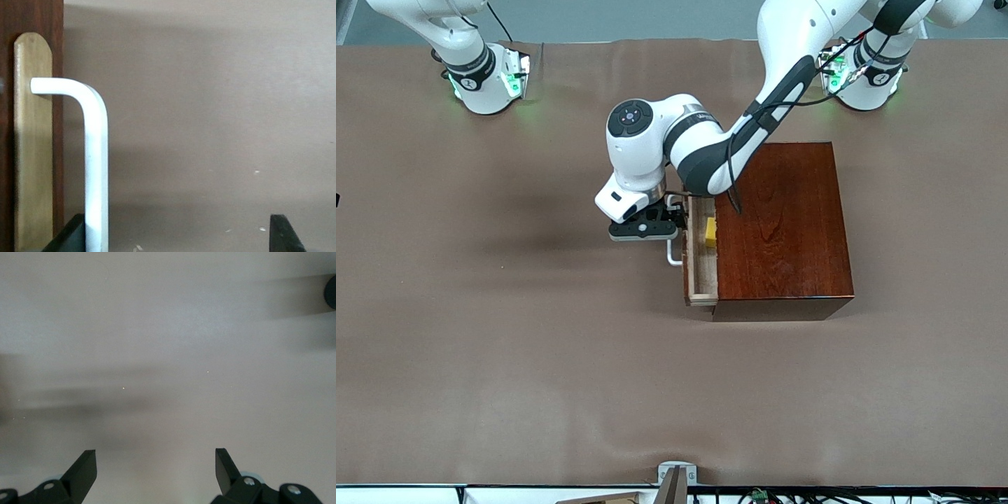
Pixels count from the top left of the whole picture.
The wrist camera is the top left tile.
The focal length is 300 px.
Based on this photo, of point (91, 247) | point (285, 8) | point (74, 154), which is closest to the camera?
point (91, 247)

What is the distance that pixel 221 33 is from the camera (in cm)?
27.9

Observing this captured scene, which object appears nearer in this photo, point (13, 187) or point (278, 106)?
point (13, 187)

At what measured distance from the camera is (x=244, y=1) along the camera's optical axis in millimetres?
275

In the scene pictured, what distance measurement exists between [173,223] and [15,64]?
20.4 cm

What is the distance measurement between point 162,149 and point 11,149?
16.0 cm

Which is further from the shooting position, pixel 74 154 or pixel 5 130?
pixel 74 154

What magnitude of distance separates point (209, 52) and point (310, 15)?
103 millimetres

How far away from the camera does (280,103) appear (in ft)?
0.90

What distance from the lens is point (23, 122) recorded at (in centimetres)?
15.0

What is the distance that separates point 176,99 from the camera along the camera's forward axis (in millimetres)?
287

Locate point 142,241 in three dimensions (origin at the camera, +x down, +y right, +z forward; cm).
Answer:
(11.2, -2.4, 29.7)

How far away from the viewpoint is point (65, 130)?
0.994 feet

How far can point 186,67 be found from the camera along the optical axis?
285 mm

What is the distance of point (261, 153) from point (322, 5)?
5.97 inches

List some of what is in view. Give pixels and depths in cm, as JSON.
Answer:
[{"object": "white handle", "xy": [96, 176], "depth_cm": 14.0}]

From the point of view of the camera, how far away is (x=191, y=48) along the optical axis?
0.28 metres

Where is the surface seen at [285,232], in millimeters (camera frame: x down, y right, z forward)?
(46, 51, 126)
